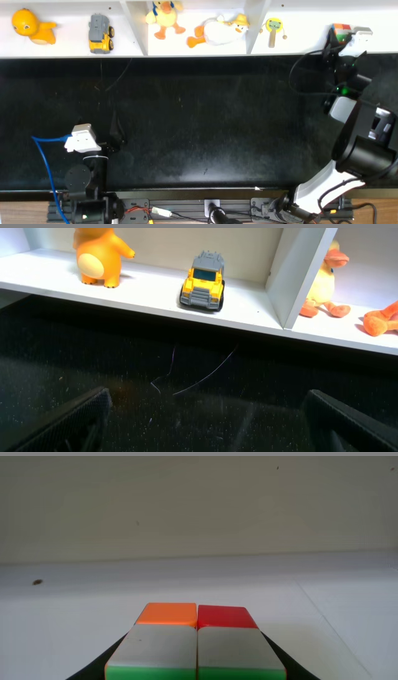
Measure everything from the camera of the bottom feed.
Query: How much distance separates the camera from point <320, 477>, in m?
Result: 0.223 m.
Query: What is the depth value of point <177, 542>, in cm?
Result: 24.5 cm.
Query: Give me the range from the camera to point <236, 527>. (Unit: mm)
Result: 243 mm.
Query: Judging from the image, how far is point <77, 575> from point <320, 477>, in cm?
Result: 29.3 cm.
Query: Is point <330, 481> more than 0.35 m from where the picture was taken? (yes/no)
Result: No.
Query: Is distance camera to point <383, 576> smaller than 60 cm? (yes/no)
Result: Yes.
